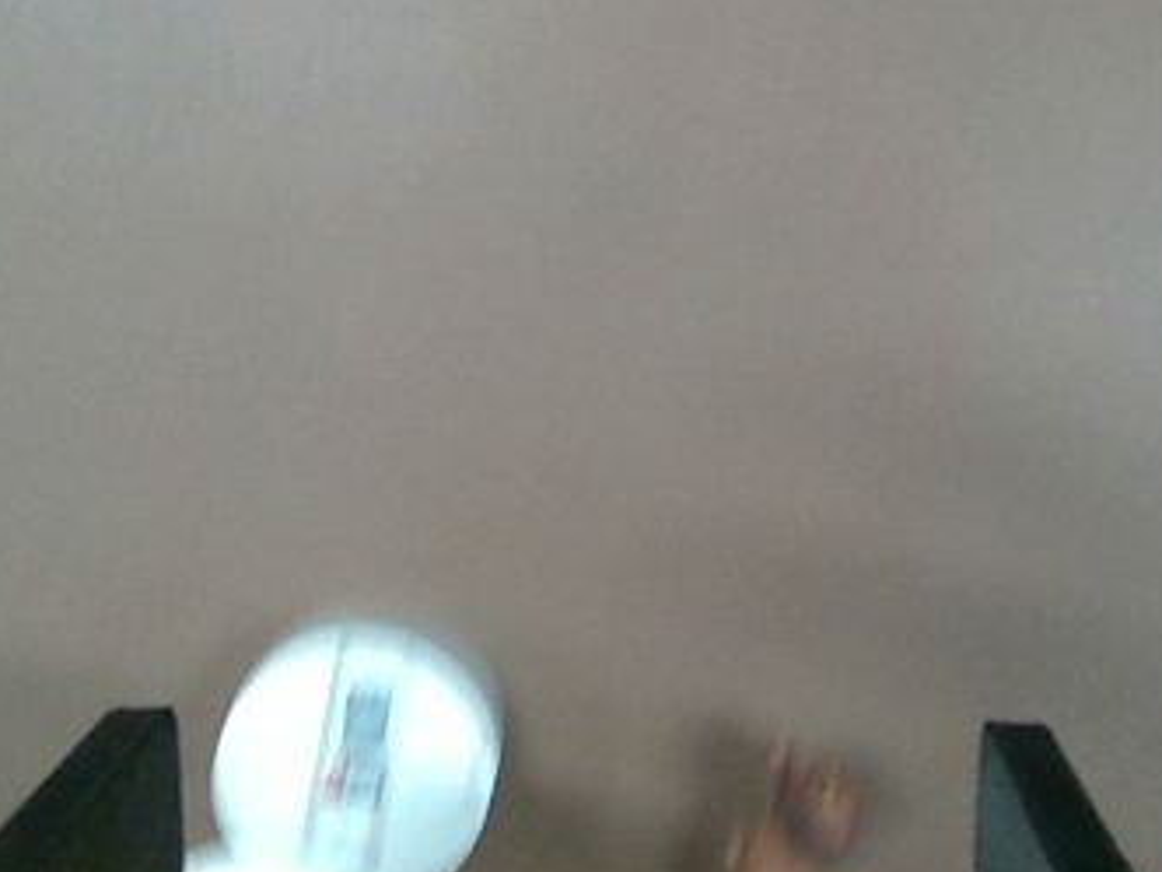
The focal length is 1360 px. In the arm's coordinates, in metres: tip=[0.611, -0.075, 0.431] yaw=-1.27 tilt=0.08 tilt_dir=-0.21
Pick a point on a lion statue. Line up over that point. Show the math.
Lion statue: at (768, 859)
Where the gripper would land: (605, 409)
Offset right in the picture: about 0.064 m
Offset up in the picture: about -0.187 m
Picture right, in the arm's axes = (cos(yaw), sin(yaw)) = (cos(-1.27), sin(-1.27)) = (0.296, -0.955)
Picture up, in the arm's axes = (-sin(yaw), cos(yaw)) = (0.955, 0.296)
Move = offset right * picture right + offset up * picture up = 0.064 * (0.296, -0.955) + (-0.187) * (0.955, 0.296) = (-0.160, -0.116) m
New position = tip + move = (0.611, -0.075) + (-0.160, -0.116) = (0.451, -0.191) m
Length of the move = sqrt((-0.160)^2 + (-0.116)^2) = 0.198 m
Lined up before the move (within 0.02 m)? 0.198 >= 0.02, so no
